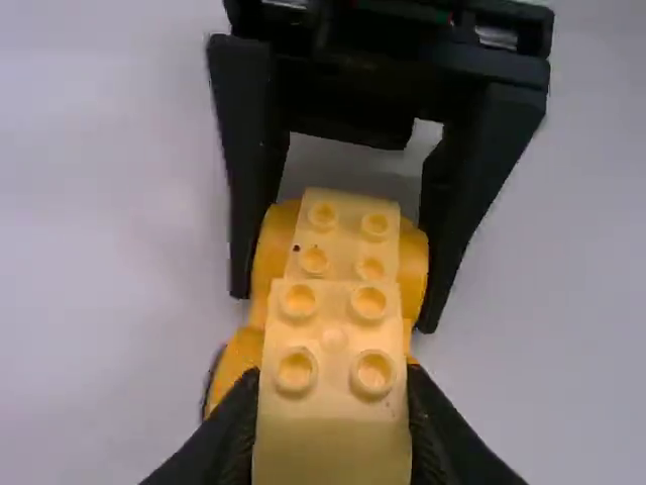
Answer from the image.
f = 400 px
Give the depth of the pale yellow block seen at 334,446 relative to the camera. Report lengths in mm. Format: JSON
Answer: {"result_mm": 77}
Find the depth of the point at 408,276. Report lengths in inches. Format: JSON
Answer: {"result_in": 4.8}
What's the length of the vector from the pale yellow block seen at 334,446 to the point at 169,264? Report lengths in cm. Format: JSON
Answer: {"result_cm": 10.3}
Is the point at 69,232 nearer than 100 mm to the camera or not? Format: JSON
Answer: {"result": false}
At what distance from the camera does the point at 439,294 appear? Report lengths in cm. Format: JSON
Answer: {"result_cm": 12.9}
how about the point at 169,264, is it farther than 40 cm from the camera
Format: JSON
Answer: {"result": false}
